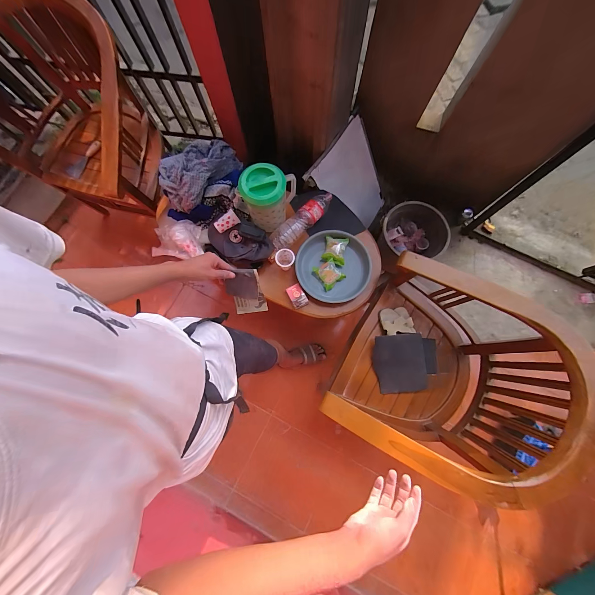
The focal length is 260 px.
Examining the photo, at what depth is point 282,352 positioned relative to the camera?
121.5 centimetres

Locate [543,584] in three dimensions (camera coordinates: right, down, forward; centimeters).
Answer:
(119.9, 139.9, 128.2)

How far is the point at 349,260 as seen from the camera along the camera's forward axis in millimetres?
1088

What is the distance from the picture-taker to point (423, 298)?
1.089 meters

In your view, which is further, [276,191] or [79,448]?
[276,191]

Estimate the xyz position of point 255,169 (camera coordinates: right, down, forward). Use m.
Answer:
(-0.144, -0.442, 0.906)

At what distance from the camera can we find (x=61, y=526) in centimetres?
18.4

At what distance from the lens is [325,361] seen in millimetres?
1434

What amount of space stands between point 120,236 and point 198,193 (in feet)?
3.945

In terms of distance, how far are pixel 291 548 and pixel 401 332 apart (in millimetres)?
833

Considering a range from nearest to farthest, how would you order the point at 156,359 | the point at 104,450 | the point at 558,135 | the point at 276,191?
1. the point at 104,450
2. the point at 156,359
3. the point at 276,191
4. the point at 558,135

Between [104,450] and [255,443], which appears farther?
[255,443]

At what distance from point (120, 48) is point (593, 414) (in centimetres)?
223.8

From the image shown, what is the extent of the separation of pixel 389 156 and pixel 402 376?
1.391 m

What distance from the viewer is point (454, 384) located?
3.507 feet

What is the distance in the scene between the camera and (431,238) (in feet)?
5.420

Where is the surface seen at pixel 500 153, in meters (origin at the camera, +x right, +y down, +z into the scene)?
(1.041, -0.738, 1.353)

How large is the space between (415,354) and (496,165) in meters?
1.167

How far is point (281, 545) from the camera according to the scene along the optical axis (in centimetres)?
38.2

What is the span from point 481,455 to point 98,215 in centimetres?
230.2

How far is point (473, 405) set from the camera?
3.058ft

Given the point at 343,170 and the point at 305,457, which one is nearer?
the point at 343,170

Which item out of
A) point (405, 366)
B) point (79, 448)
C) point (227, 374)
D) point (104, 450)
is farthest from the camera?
point (405, 366)
